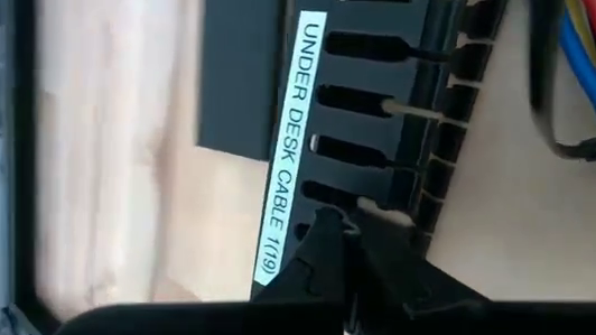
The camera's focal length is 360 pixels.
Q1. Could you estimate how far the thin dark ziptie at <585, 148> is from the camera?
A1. 9.7 cm.

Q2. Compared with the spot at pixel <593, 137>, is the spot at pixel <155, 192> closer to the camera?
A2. No.

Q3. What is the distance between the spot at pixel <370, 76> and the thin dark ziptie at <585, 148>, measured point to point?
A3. 6.4 cm.

